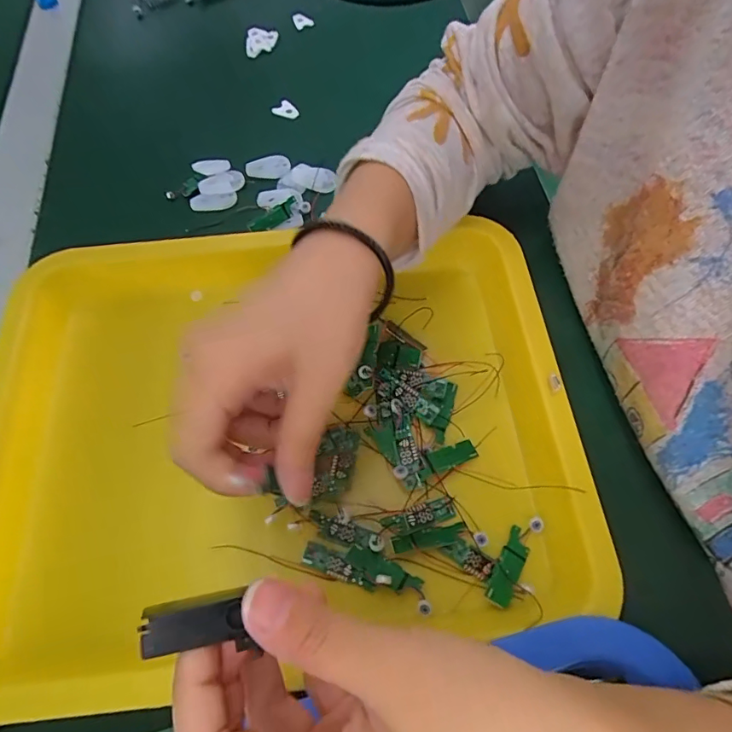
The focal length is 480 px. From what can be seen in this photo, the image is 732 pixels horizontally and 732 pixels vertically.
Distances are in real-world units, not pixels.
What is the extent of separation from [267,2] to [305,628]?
1.928 ft

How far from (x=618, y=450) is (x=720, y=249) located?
132mm

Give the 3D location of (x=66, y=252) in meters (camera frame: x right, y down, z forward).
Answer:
(-0.200, -0.075, 0.318)

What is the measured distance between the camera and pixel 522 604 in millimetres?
241

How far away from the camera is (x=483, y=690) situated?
0.456 feet

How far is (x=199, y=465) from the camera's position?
18.0 centimetres

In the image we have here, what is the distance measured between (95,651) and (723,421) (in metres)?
0.314

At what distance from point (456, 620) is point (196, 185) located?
361 millimetres

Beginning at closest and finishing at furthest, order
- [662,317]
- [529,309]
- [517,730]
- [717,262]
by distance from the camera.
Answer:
[517,730] < [717,262] < [662,317] < [529,309]

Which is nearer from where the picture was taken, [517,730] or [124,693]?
[517,730]

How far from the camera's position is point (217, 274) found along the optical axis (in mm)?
332

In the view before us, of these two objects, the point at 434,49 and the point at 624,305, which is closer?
the point at 624,305

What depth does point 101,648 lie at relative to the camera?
0.223 m

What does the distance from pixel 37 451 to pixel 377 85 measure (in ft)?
1.769

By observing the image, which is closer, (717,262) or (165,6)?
(717,262)

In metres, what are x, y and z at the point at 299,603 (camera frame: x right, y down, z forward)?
(-0.020, 0.071, 0.142)

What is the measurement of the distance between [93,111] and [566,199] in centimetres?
45.5

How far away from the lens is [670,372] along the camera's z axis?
23.4 centimetres

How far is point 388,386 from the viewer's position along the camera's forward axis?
29.5cm

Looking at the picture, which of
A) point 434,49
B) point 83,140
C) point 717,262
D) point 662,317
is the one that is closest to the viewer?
point 717,262

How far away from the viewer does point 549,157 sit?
0.961 ft

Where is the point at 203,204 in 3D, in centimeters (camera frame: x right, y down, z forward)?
(-12.8, -12.8, 37.7)

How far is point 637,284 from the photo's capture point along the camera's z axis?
9.31 inches
